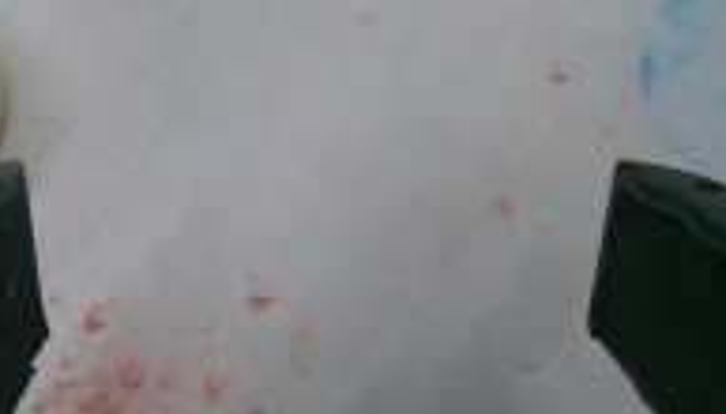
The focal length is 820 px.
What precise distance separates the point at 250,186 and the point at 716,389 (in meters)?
0.094

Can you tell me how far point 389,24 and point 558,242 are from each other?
0.060 meters

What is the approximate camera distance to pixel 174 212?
6.23 inches

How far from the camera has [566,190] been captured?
5.76 inches

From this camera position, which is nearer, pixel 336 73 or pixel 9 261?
pixel 9 261

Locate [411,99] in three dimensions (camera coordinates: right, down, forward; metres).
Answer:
(0.009, -0.020, 0.162)

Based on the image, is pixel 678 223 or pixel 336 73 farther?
pixel 336 73

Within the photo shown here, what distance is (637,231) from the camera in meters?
0.100

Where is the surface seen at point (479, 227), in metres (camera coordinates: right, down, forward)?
(0.020, 0.004, 0.146)

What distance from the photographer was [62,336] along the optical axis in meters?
0.149

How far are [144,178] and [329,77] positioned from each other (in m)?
0.043

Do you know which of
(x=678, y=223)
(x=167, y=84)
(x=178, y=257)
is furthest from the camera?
(x=167, y=84)

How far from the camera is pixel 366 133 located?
160 mm

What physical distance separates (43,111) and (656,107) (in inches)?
4.95

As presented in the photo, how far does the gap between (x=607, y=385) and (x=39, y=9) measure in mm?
154

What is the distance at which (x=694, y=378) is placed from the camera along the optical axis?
0.301 feet

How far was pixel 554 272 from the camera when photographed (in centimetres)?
13.9

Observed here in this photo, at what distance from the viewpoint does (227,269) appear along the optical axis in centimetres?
15.0

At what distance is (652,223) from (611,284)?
0.039ft

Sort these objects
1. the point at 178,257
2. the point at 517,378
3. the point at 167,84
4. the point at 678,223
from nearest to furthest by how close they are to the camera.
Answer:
1. the point at 678,223
2. the point at 517,378
3. the point at 178,257
4. the point at 167,84

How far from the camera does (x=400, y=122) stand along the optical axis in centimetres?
16.0

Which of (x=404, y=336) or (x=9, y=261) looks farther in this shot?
(x=404, y=336)

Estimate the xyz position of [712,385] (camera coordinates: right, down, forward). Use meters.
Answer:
(0.036, 0.019, 0.089)
